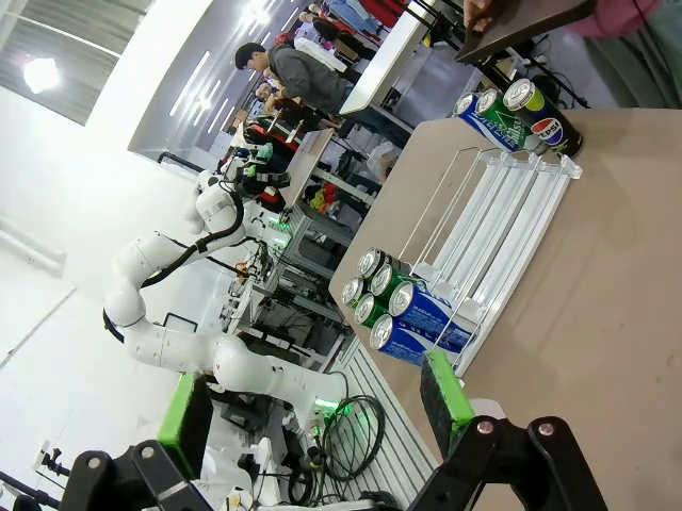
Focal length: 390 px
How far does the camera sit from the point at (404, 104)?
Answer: 390.4 centimeters
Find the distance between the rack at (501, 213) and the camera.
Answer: 60.7 centimeters
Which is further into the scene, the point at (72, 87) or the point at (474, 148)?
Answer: the point at (72, 87)
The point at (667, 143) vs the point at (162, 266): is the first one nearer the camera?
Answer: yep
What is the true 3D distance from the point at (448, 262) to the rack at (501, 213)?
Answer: 13.4 centimeters
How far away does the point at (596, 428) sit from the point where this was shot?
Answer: 32.1 centimeters
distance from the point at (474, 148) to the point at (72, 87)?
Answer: 444.7 centimeters
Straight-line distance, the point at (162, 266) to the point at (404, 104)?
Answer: 358.2 centimeters
